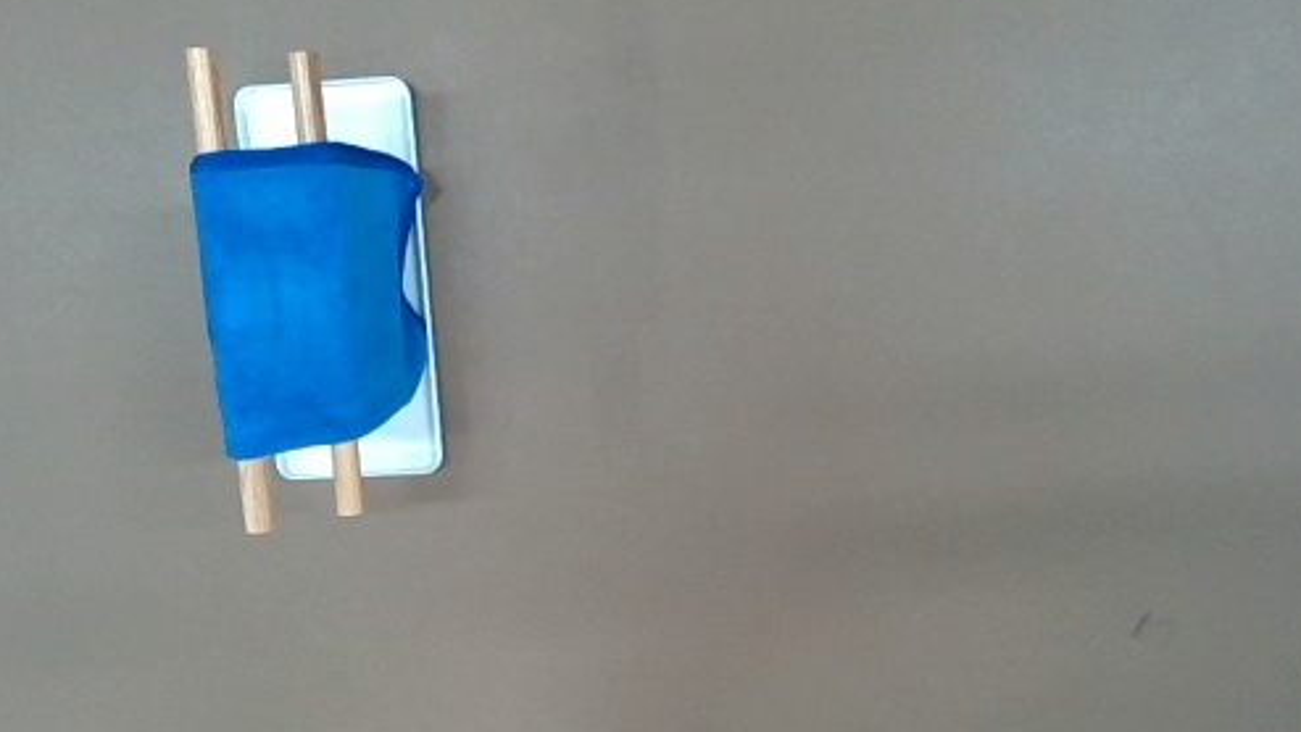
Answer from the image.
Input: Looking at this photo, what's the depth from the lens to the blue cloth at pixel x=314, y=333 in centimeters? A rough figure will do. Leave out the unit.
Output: 52
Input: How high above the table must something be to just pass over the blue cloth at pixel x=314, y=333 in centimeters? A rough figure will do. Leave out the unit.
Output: 14
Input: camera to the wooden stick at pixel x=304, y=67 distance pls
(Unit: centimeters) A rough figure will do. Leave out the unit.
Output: 51
